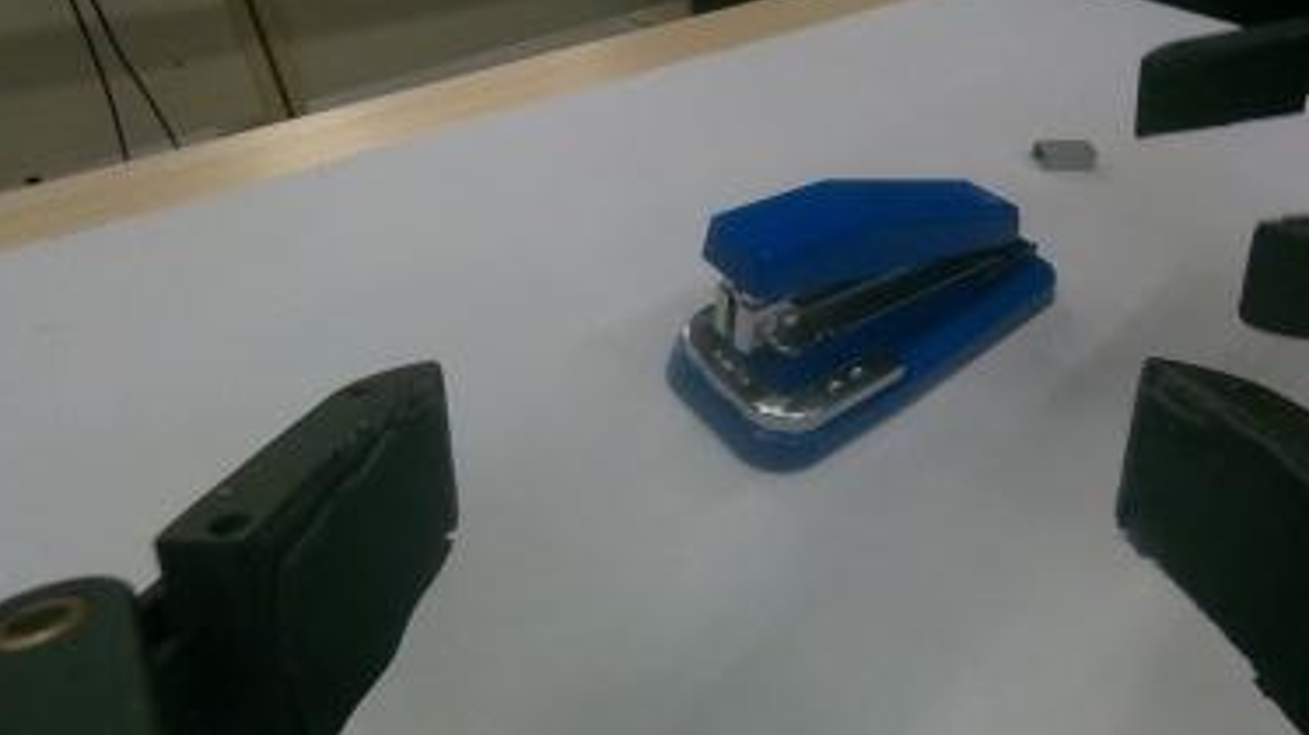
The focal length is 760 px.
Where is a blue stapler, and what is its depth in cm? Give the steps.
Position in the image: (883, 274)
Edges: (679, 397), (985, 193)
Span in pixels = √((985 - 679)² + (397 - 193)²) = 368 px
True span ≈ 11.3 cm
Distance from the camera = focal length · true span / span in pixels = 760 · 11.3 / 368 = 23.3 cm
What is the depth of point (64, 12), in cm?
104.4
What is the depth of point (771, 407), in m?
0.200
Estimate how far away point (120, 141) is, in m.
1.144
